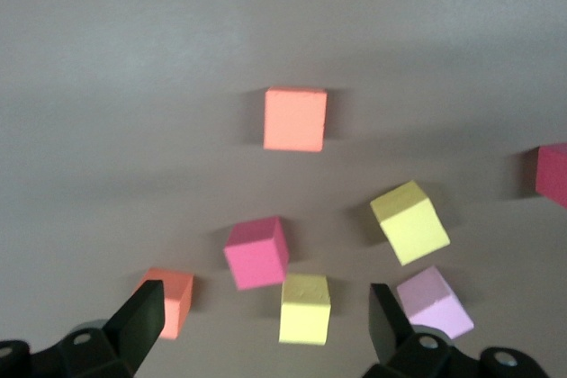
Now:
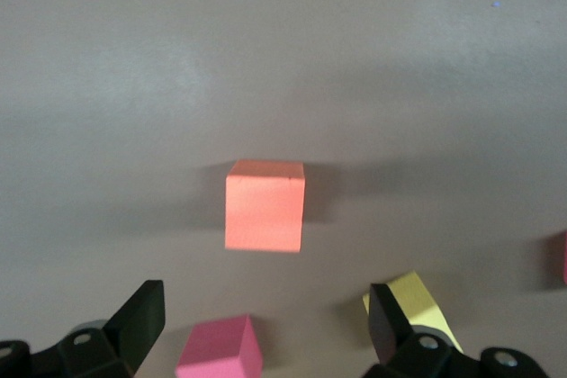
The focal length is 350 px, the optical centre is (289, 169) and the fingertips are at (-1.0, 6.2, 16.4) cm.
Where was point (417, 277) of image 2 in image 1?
[414, 184]
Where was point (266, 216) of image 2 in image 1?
[296, 122]
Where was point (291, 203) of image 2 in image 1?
[315, 112]
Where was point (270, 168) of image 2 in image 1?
[299, 89]
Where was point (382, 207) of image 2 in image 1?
[387, 126]
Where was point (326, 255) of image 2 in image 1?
[342, 165]
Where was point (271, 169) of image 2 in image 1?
[300, 89]
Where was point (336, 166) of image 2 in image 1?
[349, 92]
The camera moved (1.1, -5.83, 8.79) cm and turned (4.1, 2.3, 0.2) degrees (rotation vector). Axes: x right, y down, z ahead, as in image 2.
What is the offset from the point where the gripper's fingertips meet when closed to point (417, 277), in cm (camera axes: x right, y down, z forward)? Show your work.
Same point in image 1: (414, 184)
Lens distortion: small
Without the rotation = (414, 184) rotated by (-4.1, -2.3, -0.2) degrees = (399, 208)
Disparity in y = 208 - 277 = -69 px
Pixels from centre = 208 - 169 = 39 px
Depth = (focal length × move down - pixels from centre × move ahead) / disparity = (350 × (-5.83) - 39 × 8.79) / (-69) = (-2040.5 - 342.81) / (-69) = -2383.31 / (-69) = 34.5 cm
Right of the camera ≈ 12.7 cm
Down from the camera ≈ 10.8 cm
Offset = (right, down, depth) - fingertips = (12.7, 10.8, 34.5) - (-1.0, 6.2, 16.4) = (13.7, 4.6, 18.1) cm
Between the fingers? no
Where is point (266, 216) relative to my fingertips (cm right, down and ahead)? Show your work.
Same point in image 1: (296, 122)
Lens distortion: small
Without the rotation = (296, 122) rotated by (-4.1, -2.3, -0.2) degrees = (282, 147)
Disparity in y = 147 - 216 = -69 px
Pixels from centre = 147 - 169 = -22 px
Depth = (focal length × move down - pixels from centre × move ahead) / disparity = (350 × (-5.83) - (-22) × 8.79) / (-69) = (-2040.5 - (-193.38)) / (-69) = -1847.12 / (-69) = 26.8 cm
Right of the camera = (x - centre x) × depth / focal length = (266 - 289) × 26.8 / 350 = -1.8 cm
Down from the camera = (y - centre y) × depth / focal length = (216 - 169) × 26.8 / 350 = 3.6 cm
Offset = (right, down, depth) - fingertips = (-1.8, 3.6, 26.8) - (-1.0, 6.2, 16.4) = (-0.8, -2.6, 10.4) cm
Between the fingers? no
